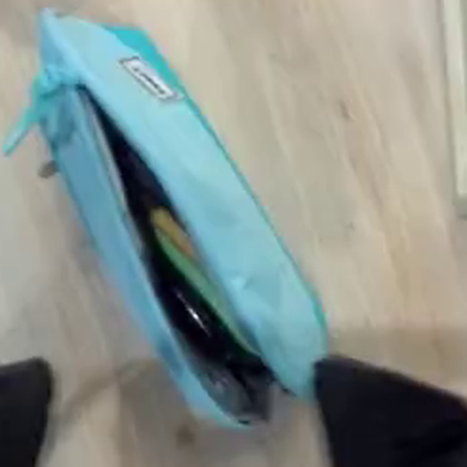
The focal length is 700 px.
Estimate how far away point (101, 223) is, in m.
0.362
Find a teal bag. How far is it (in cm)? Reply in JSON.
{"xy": [103, 107], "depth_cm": 31.0}
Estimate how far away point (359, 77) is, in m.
0.395
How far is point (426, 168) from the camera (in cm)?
39.2
